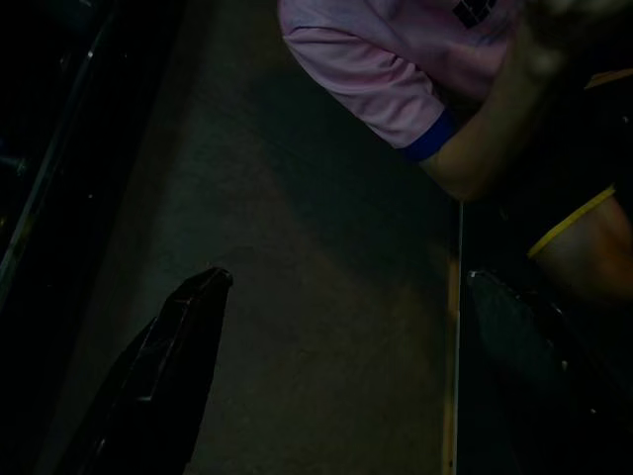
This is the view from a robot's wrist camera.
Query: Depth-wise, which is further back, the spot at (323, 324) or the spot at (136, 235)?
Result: spot at (323, 324)
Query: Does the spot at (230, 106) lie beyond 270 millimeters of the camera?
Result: Yes.
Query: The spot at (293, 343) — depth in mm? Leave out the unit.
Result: 553
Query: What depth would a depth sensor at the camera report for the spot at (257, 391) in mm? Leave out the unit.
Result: 494
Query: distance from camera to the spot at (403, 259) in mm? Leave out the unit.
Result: 808
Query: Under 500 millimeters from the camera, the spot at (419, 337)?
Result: No.
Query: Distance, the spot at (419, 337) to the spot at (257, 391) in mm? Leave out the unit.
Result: 429
